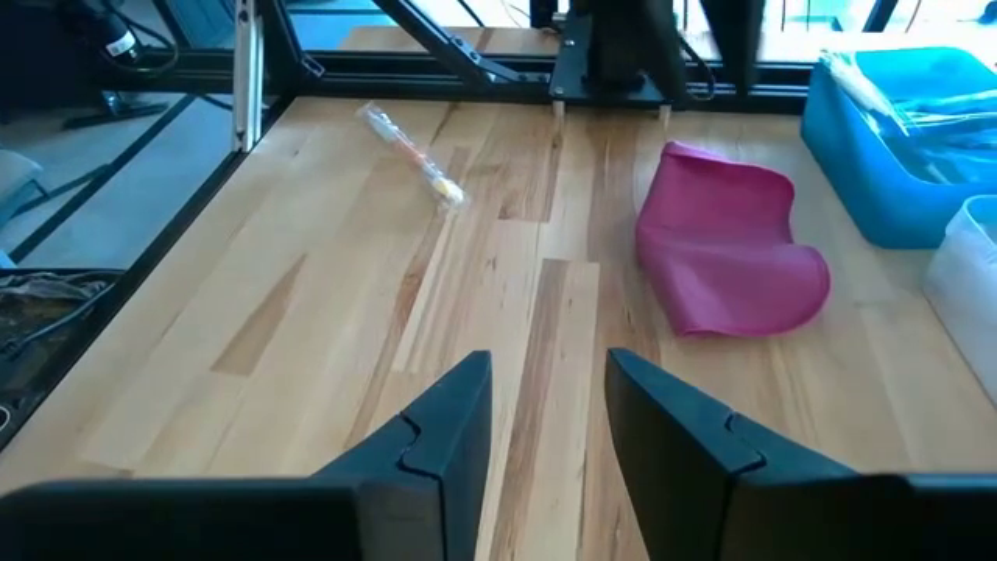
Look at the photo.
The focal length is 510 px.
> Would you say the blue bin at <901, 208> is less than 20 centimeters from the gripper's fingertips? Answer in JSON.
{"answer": false}
